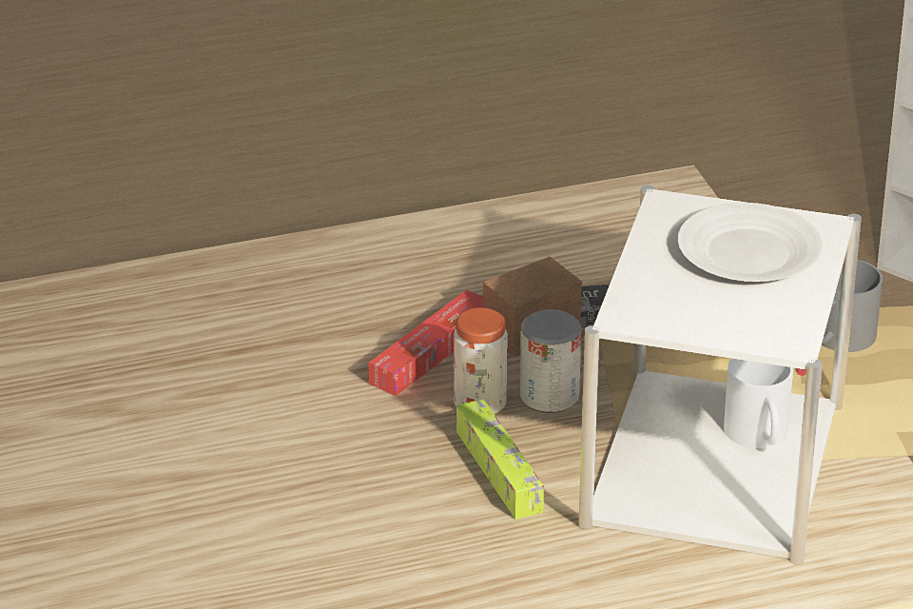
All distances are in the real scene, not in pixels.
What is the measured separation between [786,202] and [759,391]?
207.3 cm

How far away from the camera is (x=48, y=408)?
3.406 metres

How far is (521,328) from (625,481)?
9.29 inches

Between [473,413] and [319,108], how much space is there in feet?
7.721

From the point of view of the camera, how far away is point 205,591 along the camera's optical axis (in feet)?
10.238

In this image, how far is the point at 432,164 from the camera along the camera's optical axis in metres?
5.421

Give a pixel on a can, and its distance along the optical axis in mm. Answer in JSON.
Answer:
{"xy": [550, 361], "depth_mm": 3349}

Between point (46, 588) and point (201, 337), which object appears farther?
point (201, 337)

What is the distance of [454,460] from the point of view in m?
3.320

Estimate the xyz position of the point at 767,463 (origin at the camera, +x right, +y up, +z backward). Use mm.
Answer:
(373, -191, -3297)

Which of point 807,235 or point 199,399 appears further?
point 199,399

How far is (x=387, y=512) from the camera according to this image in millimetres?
3238

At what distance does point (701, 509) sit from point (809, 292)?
297 mm

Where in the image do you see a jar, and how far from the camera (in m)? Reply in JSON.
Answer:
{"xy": [480, 358], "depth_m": 3.333}

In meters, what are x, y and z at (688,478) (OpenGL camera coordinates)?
(0.276, -0.207, -3.274)

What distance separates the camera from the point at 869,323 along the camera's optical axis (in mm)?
3487

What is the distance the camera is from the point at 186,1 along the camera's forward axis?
597.5 cm

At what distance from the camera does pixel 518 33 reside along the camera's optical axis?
585.6 cm
